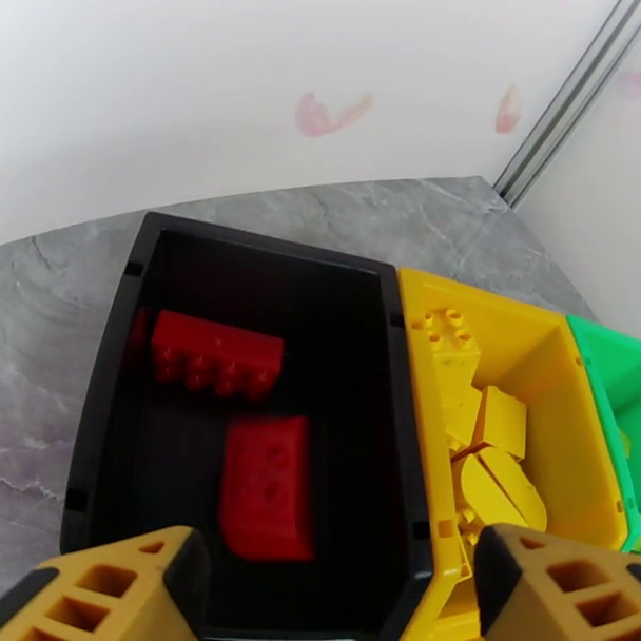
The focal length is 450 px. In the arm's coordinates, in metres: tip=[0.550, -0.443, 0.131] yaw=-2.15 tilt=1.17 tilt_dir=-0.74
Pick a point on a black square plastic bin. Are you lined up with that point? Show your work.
Black square plastic bin: at (261, 245)
Going straight down, the gripper lands at: (259, 582)
Gap right in the picture ≈ -0.027 m
Gap up in the picture ≈ 0.127 m
Picture right, in the arm's axes = (cos(yaw), sin(yaw)) = (cos(-2.15), sin(-2.15)) = (-0.547, -0.837)
Picture up, in the arm's axes = (-sin(yaw), cos(yaw)) = (0.837, -0.547)
Move = gap right × picture right + gap up × picture up = -0.027 × (-0.547, -0.837) + 0.127 × (0.837, -0.547) = (0.121, -0.047) m
Goal = tip + move = (0.550, -0.443) + (0.121, -0.047) = (0.671, -0.490) m
Distance to move = √(0.121² + (-0.047)²) = 0.130 m
Lined up (within 0.02 m)? 0.130 ≥ 0.02, so no
